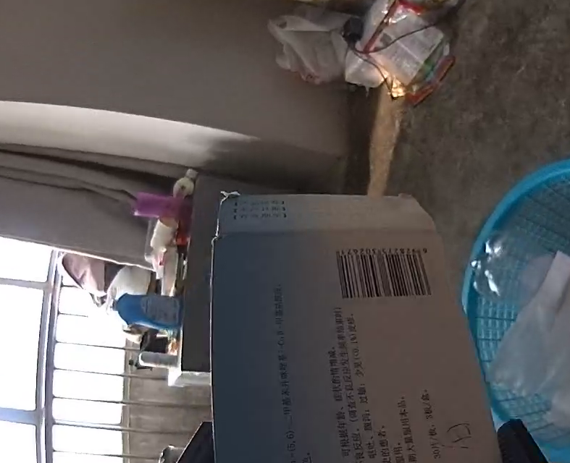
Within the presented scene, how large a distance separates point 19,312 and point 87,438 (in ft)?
2.833

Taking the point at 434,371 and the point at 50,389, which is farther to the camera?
the point at 50,389

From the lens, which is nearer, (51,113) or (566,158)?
(566,158)

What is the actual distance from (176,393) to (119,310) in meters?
1.463

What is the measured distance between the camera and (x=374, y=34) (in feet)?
3.341

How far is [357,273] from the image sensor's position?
0.120m

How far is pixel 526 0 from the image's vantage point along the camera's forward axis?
67.7 cm

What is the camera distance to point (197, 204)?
1242 millimetres

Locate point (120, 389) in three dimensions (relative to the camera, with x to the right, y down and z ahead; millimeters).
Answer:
(-942, 819, 2243)

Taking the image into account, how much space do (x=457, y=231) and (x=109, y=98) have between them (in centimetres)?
96.1

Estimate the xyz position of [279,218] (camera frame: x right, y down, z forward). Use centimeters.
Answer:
(-0.2, -0.4, 13.2)

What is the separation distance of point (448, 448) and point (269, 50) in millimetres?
1379

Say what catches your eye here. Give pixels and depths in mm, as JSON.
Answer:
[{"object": "medicine box", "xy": [353, 458], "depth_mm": 89}]

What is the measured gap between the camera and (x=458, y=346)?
0.105m

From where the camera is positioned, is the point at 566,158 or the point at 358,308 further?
the point at 566,158

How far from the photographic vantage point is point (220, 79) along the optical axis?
125.1cm

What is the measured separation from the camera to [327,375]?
0.334ft

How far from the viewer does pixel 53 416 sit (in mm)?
2077
